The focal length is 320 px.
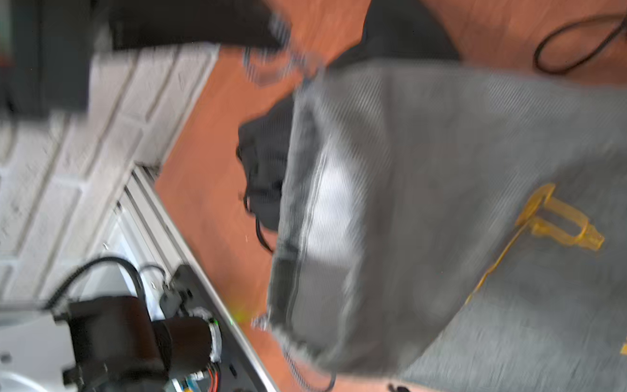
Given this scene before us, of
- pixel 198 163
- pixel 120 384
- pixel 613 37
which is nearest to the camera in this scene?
pixel 613 37

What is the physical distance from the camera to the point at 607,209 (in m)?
0.182

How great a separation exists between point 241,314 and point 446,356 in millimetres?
211

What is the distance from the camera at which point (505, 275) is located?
0.657ft

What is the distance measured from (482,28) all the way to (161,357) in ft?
1.170

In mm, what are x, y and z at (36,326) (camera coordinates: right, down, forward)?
(-189, 84, 217)

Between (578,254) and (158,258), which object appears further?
(158,258)

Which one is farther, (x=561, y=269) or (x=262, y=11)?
(x=561, y=269)

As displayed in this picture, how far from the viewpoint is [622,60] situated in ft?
0.668

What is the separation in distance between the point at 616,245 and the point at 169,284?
439 millimetres

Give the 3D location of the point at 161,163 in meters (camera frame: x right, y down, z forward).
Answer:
(-0.250, -0.047, 0.539)

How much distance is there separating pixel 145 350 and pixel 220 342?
102mm

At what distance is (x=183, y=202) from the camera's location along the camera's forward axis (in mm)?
428

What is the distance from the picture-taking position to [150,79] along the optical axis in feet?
1.601

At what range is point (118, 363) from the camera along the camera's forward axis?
227 mm

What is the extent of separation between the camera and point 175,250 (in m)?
0.425

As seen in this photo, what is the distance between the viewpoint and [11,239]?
1.634 feet

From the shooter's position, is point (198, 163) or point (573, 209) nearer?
point (573, 209)

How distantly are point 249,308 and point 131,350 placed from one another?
4.65 inches

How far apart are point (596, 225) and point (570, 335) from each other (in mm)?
63

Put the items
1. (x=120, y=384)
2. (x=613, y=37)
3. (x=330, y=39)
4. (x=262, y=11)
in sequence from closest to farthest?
(x=262, y=11)
(x=613, y=37)
(x=120, y=384)
(x=330, y=39)

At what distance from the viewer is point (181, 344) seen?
1.001 ft

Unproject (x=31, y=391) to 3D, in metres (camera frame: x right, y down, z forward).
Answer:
(-0.174, 0.113, 0.192)
